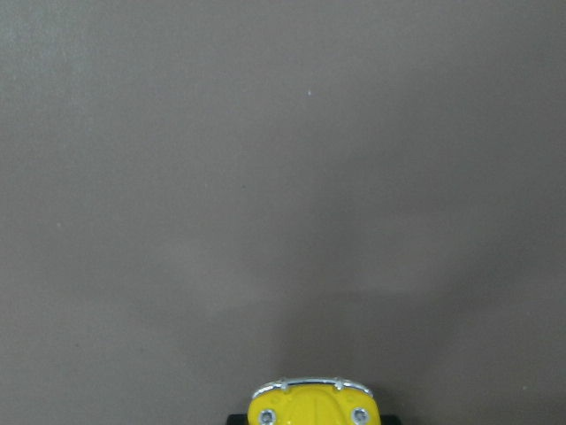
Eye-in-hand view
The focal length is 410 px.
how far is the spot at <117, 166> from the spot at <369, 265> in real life 11.6 centimetres
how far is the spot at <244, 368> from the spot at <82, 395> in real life 7.0 centimetres
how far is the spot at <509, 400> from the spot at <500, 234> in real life 7.1 centimetres
